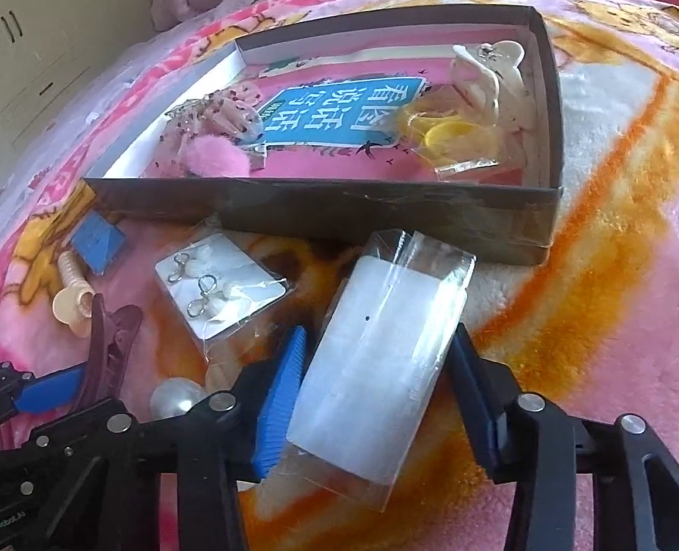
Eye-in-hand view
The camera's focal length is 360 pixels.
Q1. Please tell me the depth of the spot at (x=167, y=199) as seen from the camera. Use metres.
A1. 0.180 metres

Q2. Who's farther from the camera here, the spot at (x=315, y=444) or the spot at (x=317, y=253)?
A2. The spot at (x=317, y=253)

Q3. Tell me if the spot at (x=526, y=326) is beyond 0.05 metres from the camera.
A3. Yes

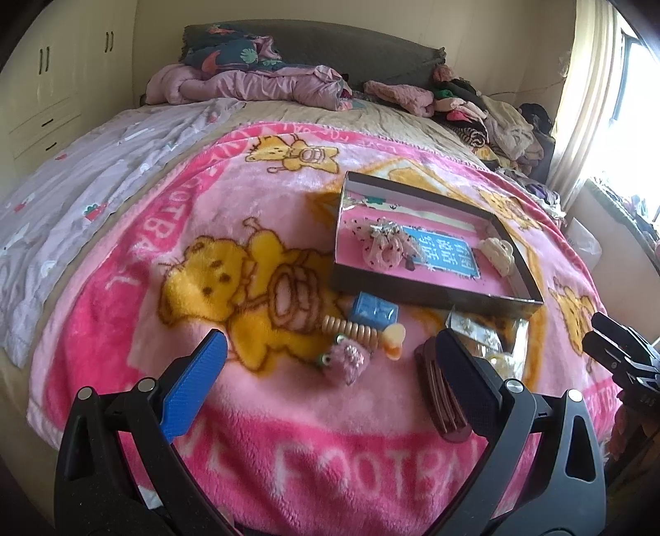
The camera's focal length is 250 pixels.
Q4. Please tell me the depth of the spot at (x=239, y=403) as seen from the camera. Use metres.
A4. 0.160 metres

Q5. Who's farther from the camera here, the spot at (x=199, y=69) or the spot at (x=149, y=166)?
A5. The spot at (x=199, y=69)

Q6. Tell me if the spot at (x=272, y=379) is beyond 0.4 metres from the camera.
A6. No

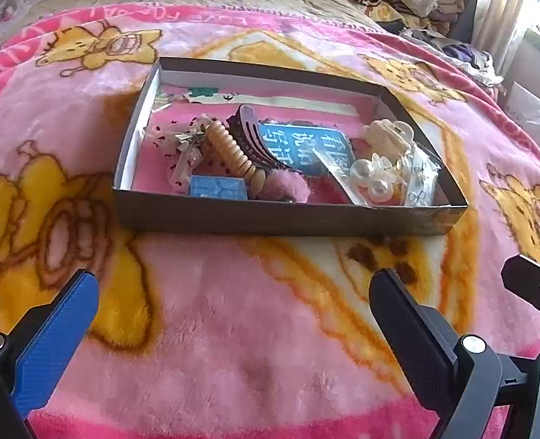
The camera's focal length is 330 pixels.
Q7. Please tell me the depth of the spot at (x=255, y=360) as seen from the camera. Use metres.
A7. 0.194 metres

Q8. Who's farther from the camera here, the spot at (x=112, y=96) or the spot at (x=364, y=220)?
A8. The spot at (x=112, y=96)

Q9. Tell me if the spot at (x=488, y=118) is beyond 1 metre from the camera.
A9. No

